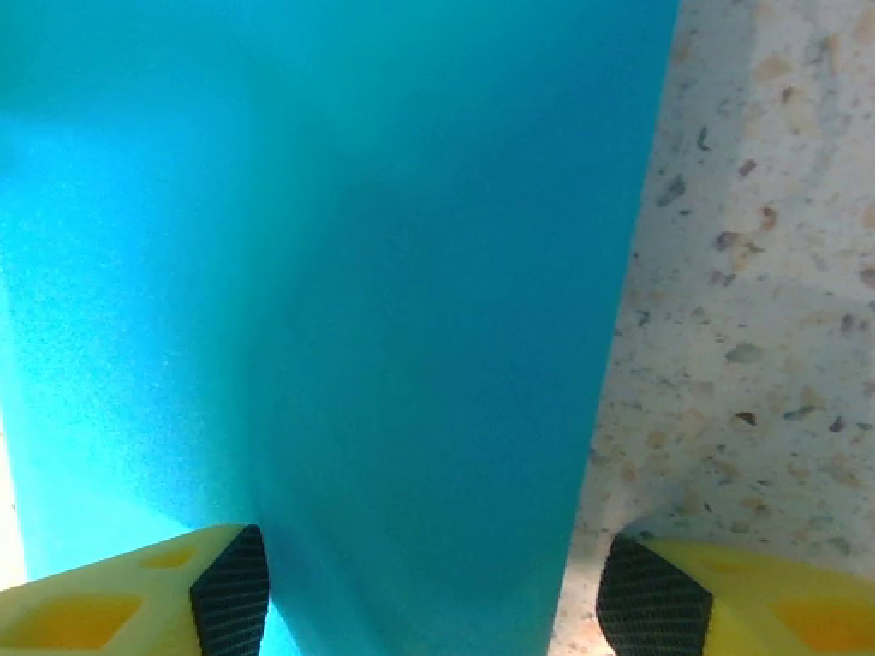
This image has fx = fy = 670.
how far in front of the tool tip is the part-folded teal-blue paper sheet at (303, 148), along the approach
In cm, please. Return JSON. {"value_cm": 1.1}
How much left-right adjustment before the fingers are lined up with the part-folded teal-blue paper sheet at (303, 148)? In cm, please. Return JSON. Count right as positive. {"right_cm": -1.7}
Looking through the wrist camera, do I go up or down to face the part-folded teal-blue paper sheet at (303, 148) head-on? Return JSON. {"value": "up"}
